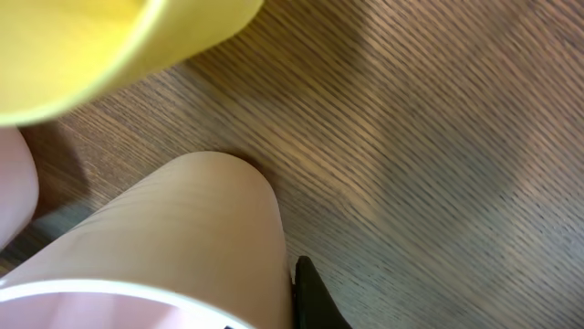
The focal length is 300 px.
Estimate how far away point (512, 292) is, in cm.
13.9
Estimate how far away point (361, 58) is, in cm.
11.0
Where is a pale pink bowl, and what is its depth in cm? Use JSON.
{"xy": [19, 181], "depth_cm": 13.1}
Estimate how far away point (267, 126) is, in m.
0.124
